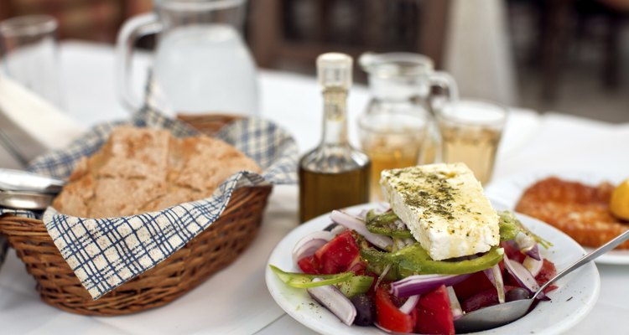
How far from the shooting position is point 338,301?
607 millimetres

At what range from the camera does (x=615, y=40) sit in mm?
3439

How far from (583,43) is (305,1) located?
1.89m

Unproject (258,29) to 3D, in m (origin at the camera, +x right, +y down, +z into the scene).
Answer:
(-0.17, -0.42, 2.00)

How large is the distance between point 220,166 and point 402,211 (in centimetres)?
26

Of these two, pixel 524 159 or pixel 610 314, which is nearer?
pixel 610 314

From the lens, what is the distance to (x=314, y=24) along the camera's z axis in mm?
4098

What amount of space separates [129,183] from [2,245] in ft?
0.55

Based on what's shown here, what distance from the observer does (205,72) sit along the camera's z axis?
1.05m

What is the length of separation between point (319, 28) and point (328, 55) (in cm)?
162

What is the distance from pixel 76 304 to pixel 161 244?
0.14 meters

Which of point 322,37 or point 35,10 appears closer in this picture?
point 322,37

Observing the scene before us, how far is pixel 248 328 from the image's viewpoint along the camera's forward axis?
680 mm

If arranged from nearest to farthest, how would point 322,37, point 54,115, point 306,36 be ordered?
point 54,115 → point 322,37 → point 306,36

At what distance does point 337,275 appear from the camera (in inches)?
24.8

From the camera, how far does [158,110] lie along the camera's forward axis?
100 cm

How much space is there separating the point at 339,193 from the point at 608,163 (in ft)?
1.75

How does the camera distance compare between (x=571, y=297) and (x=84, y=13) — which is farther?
(x=84, y=13)

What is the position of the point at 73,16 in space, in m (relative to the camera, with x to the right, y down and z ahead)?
(-1.15, -0.72, 3.09)

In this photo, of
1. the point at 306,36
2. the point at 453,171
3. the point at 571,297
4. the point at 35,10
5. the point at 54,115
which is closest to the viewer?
the point at 571,297

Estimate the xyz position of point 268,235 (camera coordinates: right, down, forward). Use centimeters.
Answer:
(-6, 9, 88)

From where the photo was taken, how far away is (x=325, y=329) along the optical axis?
57 cm

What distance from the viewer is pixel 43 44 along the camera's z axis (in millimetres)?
1227
